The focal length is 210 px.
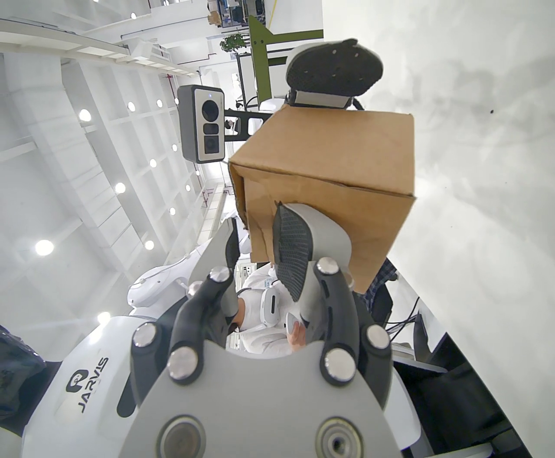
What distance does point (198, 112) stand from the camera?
0.175 metres

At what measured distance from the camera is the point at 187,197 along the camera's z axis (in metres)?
6.413

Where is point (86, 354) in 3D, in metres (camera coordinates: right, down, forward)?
(-0.295, 0.216, 0.296)

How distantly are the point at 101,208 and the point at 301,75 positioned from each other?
16.392ft

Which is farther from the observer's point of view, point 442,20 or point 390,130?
point 442,20

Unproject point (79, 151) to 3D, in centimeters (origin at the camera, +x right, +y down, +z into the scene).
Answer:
(-361.8, -122.9, 363.2)

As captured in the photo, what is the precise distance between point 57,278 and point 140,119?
150.58 inches

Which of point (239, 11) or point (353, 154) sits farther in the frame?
point (239, 11)

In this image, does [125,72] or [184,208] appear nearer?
[125,72]

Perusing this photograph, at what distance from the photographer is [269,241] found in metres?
0.143

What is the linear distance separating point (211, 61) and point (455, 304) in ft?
23.346

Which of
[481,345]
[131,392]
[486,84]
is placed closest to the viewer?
[486,84]

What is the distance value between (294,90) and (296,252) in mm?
111

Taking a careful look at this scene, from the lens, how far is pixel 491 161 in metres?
0.170

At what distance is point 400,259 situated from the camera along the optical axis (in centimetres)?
34.1

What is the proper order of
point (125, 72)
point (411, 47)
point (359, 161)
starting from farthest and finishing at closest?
point (125, 72)
point (411, 47)
point (359, 161)

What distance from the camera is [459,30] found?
0.168 metres

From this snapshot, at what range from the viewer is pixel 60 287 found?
310.8 centimetres

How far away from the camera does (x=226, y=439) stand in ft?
0.137

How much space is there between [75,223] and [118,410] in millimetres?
4704

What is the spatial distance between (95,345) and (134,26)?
5.938 metres

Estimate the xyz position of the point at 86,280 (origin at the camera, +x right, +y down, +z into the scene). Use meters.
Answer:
(-3.402, 1.156, 3.539)

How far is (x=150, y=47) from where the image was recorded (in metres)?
4.074
